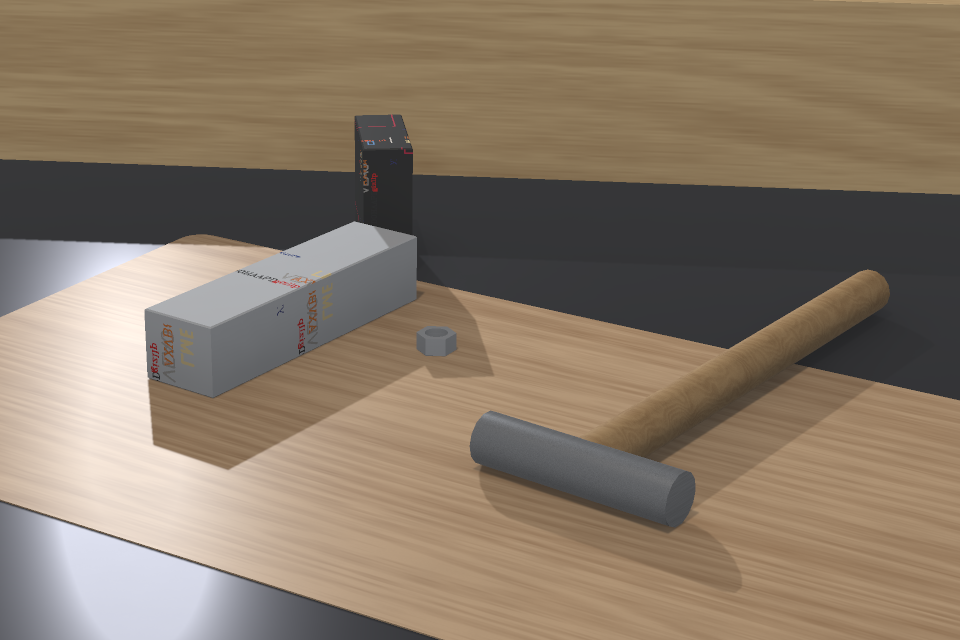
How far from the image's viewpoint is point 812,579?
0.892m

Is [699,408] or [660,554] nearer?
[660,554]

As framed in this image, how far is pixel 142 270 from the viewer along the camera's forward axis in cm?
124.6

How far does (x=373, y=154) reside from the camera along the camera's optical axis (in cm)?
121.6

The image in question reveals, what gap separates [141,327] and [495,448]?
27.6 cm

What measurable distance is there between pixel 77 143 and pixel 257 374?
46.4 centimetres

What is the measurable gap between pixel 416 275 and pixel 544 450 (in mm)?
263

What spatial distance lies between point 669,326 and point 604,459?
0.241 metres

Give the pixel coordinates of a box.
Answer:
(279, 308)

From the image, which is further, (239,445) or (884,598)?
(239,445)

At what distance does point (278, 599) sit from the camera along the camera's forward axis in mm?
870

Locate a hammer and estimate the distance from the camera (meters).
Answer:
(669, 414), 1.005 meters

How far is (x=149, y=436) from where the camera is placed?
1.021m

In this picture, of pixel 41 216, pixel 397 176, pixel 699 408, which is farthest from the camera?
pixel 41 216

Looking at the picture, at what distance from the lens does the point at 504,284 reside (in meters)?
1.235

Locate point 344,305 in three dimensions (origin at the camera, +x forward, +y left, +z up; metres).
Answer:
(1.146, 0.076, 0.008)

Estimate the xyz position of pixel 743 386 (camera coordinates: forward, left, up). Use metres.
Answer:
(1.058, -0.136, -0.034)

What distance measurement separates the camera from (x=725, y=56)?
1.432 metres

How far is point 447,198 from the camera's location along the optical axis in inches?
54.72
